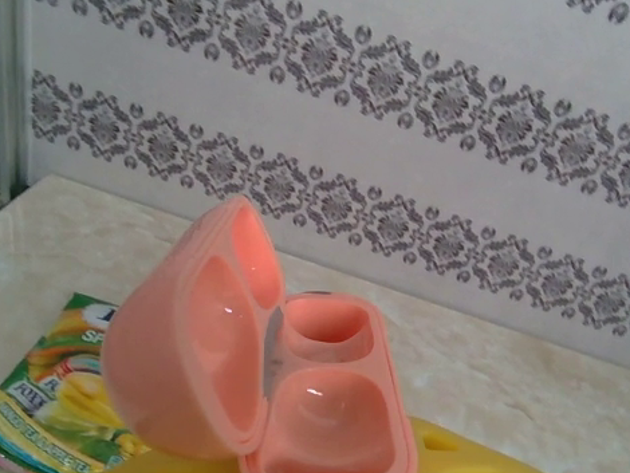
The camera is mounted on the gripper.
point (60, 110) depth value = 52 centimeters
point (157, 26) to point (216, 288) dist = 45 centimeters
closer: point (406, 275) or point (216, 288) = point (216, 288)
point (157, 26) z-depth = 46 centimeters
